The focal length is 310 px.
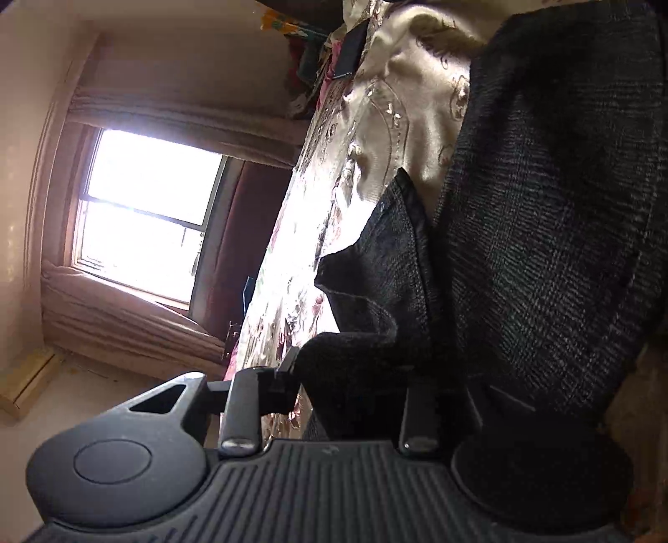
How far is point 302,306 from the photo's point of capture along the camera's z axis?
454 millimetres

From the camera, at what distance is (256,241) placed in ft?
7.28

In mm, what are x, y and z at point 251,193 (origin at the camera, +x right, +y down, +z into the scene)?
(-554, -619, 2115)

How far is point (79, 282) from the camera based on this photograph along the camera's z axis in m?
2.06

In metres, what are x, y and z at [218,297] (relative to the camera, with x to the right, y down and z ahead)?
(-0.858, 0.130, 2.319)

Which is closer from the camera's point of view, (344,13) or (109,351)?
(344,13)

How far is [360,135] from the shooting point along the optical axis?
35.6cm

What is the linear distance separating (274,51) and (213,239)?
4.862 feet

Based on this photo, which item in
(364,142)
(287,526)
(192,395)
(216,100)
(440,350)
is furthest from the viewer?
(216,100)

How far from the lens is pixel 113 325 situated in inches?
86.48

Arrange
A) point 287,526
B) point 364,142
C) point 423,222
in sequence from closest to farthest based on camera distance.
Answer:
point 287,526, point 423,222, point 364,142

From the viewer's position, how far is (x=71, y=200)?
75.94 inches

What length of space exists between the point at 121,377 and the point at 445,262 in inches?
118.71

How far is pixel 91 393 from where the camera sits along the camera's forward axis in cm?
193.8

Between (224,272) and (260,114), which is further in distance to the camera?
(224,272)

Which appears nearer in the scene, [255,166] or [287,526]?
[287,526]

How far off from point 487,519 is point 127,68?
273.3 cm

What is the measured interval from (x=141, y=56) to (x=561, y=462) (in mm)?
2689

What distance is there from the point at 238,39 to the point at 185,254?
5.855 ft

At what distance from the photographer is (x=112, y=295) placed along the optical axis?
2164 mm

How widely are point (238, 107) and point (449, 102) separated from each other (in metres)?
2.12

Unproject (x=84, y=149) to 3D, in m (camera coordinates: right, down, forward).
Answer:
(-2.066, -1.107, 1.839)

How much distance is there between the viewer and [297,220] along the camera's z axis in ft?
2.32
